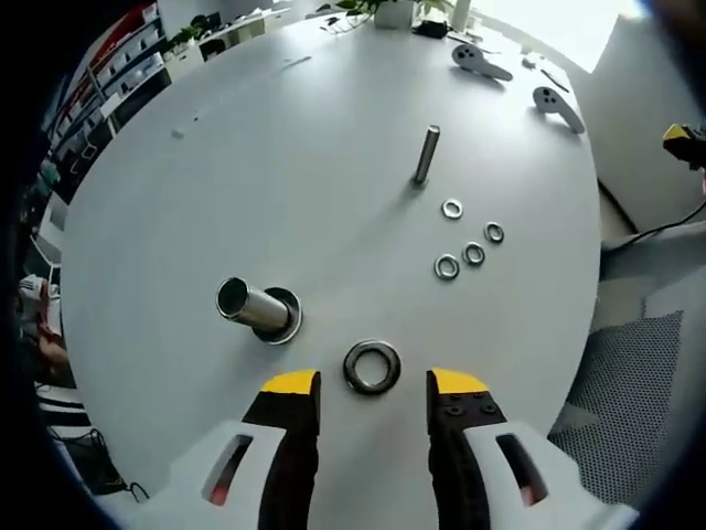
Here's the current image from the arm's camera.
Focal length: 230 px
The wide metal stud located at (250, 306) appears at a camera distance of 9.0 centimetres.
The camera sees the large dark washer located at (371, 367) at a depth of 13.8 centimetres.
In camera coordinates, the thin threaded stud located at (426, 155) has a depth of 15.1 centimetres.
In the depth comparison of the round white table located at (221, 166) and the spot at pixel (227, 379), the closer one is the spot at pixel (227, 379).
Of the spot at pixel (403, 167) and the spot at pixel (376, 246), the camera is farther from the spot at pixel (403, 167).
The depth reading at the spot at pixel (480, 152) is 21.0 centimetres.
